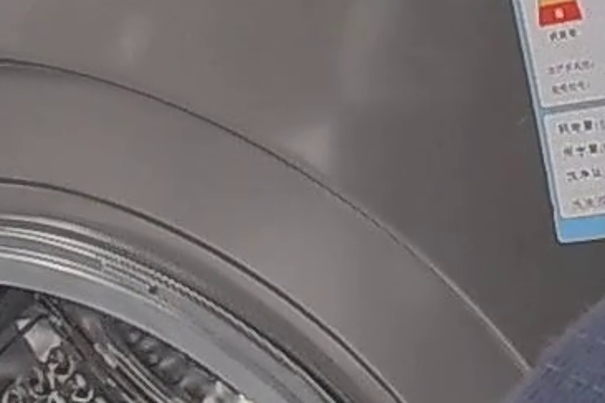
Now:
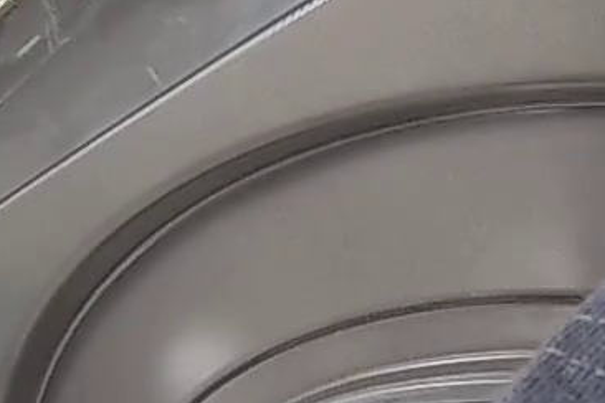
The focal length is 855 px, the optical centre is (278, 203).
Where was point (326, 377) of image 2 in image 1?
out of view
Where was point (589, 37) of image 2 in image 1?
[70, 40]
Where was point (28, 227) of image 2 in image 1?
out of view
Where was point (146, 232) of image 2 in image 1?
out of view
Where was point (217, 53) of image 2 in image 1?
out of view
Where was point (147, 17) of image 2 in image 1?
out of view
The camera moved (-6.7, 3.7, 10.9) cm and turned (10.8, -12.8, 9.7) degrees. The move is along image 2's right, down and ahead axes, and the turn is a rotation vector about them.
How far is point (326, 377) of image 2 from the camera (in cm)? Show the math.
Same point in image 1: out of view, so can't triangulate
Estimated depth: about 22.5 cm
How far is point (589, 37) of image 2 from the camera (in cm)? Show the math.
Same point in image 1: (70, 40)
Lens distortion: too large to triangulate
Estimated depth: about 15.4 cm
